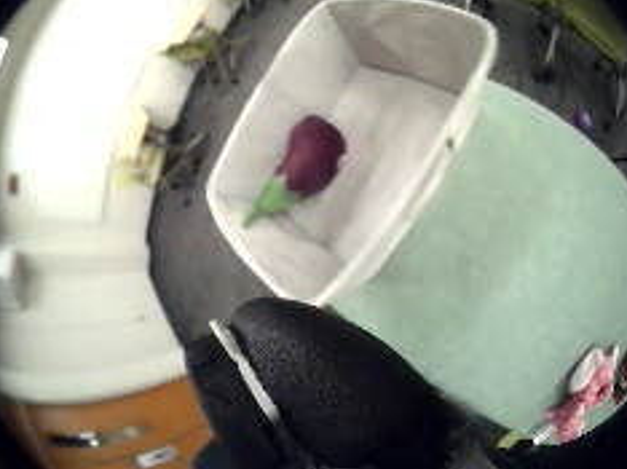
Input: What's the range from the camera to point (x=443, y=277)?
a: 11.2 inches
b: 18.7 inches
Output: a: 11.2 inches
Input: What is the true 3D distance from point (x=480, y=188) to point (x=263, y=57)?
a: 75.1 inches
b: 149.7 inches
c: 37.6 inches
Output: a: 75.1 inches
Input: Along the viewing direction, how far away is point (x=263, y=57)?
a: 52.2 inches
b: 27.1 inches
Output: a: 52.2 inches
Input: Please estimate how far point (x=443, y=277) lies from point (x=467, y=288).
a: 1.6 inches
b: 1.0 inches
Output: a: 1.6 inches
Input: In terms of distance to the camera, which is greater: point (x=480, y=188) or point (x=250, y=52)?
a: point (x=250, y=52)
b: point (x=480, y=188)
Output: a: point (x=250, y=52)
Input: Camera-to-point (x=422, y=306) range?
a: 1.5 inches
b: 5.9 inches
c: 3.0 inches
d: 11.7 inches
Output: d: 11.7 inches
